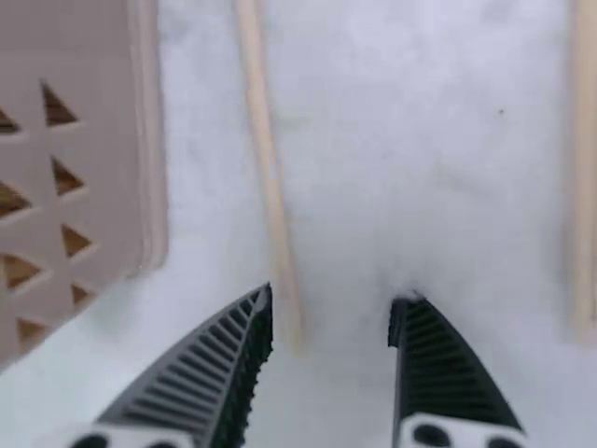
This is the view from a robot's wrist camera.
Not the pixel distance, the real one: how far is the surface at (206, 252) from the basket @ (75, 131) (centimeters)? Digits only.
5.4

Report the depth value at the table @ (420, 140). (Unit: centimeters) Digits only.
11.3

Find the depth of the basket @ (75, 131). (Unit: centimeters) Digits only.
11.4

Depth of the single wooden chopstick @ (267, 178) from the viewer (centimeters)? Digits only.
12.6

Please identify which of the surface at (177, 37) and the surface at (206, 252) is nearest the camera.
surface at (177, 37)

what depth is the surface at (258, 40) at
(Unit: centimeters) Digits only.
11.2

